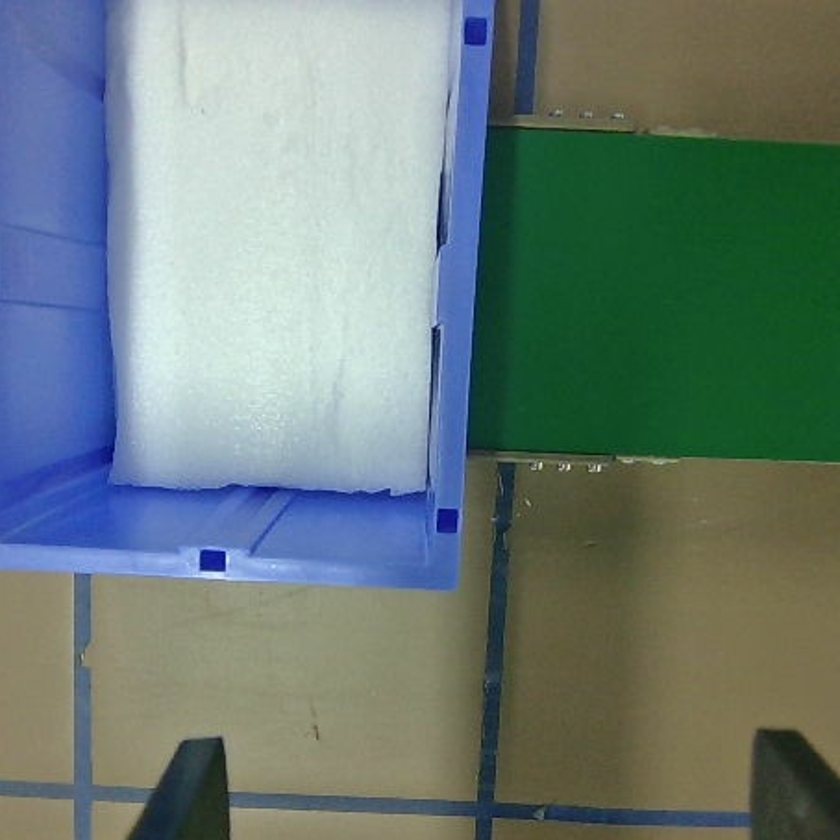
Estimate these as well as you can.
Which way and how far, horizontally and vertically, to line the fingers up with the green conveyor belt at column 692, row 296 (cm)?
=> 12 centimeters right and 10 centimeters up in the tool frame.
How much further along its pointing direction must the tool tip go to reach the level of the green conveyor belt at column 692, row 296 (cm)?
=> That'd be 26 centimeters.
